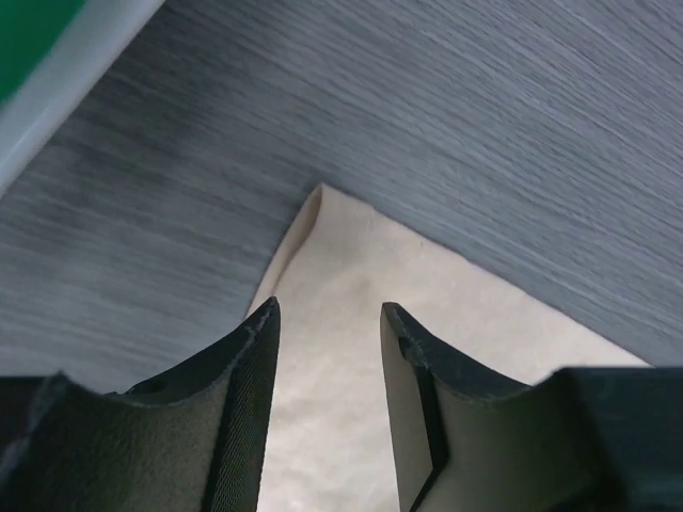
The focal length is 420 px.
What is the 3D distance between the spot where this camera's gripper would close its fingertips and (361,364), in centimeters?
5.6

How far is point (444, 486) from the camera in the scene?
0.07m

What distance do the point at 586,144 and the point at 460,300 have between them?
91 mm

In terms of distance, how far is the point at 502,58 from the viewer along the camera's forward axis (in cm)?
16.9

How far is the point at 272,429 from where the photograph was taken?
7.58 inches

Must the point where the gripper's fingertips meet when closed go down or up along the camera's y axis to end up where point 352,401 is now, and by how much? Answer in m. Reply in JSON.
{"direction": "down", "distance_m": 0.050}

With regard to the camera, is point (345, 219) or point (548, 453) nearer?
point (548, 453)

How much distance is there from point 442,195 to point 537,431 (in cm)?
14.5

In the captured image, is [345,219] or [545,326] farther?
[545,326]

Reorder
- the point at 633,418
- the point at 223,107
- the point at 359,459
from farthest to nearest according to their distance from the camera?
the point at 359,459, the point at 223,107, the point at 633,418

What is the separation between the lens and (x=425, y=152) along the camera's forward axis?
17.3 cm

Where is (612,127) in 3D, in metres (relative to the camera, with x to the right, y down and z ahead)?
(0.123, -0.060, 0.190)

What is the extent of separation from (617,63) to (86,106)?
0.702 ft

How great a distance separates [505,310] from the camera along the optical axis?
20.5 cm

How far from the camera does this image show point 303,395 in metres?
0.19

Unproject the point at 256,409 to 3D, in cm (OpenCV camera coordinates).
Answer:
(-2.1, 3.7, 10.2)

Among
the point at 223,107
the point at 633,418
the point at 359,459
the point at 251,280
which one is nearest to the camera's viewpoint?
the point at 633,418

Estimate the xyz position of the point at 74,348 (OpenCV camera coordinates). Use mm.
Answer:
(-105, 35, 162)

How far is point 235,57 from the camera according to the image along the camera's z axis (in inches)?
5.77

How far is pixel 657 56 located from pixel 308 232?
17.4 centimetres

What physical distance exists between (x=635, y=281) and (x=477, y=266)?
9.6 centimetres

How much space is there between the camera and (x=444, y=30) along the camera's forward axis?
0.527 ft

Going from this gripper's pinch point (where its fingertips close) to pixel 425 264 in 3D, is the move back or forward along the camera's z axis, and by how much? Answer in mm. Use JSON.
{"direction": "forward", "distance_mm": 38}

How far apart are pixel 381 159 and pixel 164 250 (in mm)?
92

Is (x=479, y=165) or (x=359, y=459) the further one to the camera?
(x=359, y=459)

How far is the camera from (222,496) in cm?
7.4

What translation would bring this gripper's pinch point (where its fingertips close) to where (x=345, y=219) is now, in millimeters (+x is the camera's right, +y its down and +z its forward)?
(4, -34, 23)
